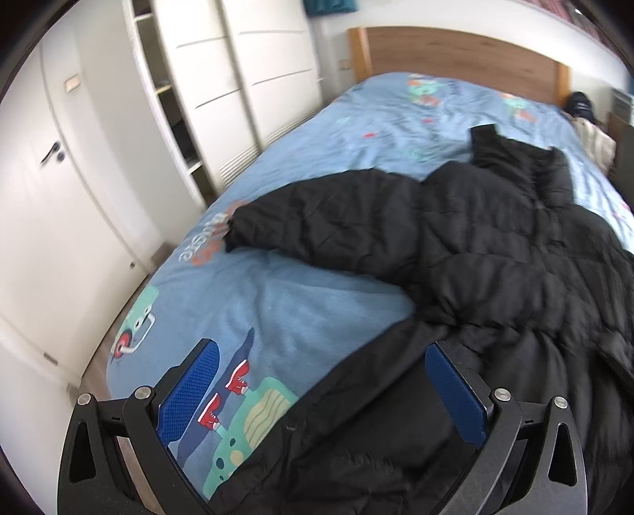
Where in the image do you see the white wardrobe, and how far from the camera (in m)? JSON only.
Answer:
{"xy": [238, 79], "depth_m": 0.814}

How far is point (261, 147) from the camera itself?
1.094m

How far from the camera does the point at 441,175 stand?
0.361 m

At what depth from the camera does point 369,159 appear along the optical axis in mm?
533

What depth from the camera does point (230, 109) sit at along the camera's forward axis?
856 millimetres

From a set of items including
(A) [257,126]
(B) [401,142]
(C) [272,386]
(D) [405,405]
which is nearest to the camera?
(D) [405,405]

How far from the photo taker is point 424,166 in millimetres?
478

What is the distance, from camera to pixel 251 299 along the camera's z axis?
346 mm

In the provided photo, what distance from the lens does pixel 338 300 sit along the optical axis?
30.2 centimetres

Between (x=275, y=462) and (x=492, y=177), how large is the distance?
0.510m

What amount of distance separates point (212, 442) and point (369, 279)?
28.7cm

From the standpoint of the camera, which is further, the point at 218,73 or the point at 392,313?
the point at 218,73

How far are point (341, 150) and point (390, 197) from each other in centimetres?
33.9

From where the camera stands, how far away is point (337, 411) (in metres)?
0.186

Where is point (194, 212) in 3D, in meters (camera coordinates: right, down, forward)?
(-0.503, -0.230, 0.857)

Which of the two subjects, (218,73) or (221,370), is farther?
(218,73)

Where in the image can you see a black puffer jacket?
(495, 254)

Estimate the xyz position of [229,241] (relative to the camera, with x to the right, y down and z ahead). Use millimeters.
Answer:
(-163, -52, 410)

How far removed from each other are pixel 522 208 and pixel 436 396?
0.346 meters
